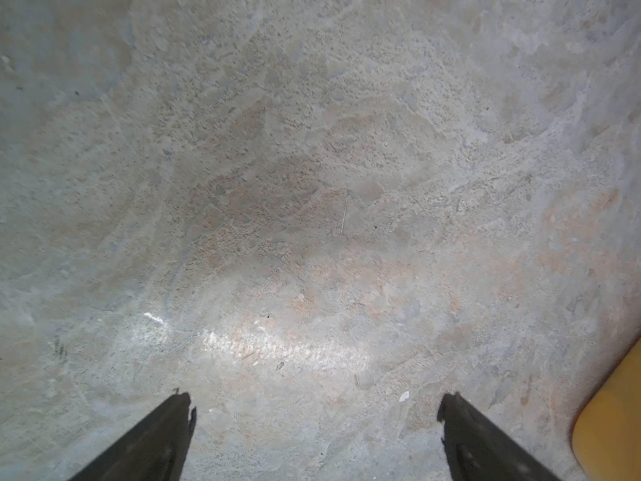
How far is pixel <496, 461> from me, looking through this camera?
A. 105 millimeters
B. 62 millimeters
-> B
Pixel <464, 128> and pixel <95, 245>: distance?
A. 210 millimeters
B. 1011 millimeters
C. 461 millimeters
-> A
What depth would a depth sensor at the camera report for pixel <6, 193>?
A. 111 millimeters
B. 216 millimeters
-> A
For the log: distance between pixel <6, 193> and pixel <496, 461>?
A. 191 millimeters
B. 317 millimeters
C. 527 millimeters
D. 875 millimeters
-> A
Let me know the depth of pixel <220, 260>.
A. 244 millimeters
B. 80 millimeters
C. 140 millimeters
-> C
